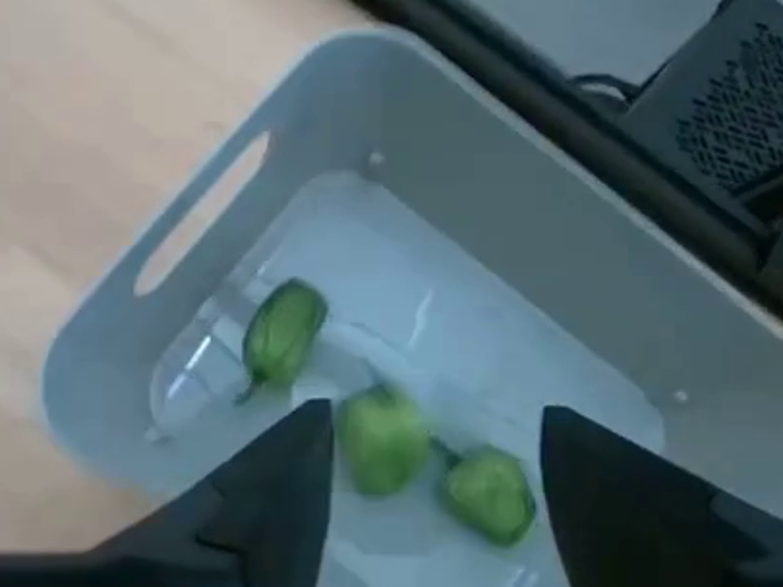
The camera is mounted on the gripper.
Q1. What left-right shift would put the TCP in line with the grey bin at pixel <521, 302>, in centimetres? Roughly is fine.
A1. 4 centimetres to the right or so.

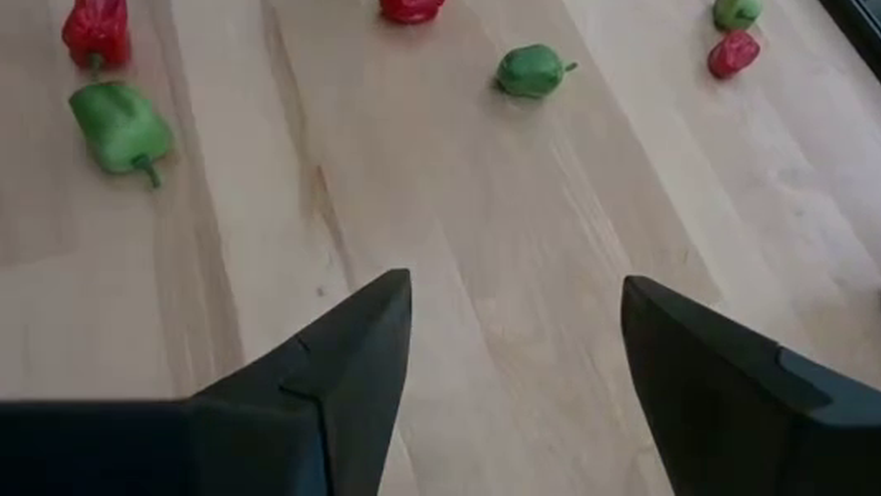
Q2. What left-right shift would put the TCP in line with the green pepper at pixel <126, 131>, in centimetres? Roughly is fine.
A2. 14 centimetres to the left or so.

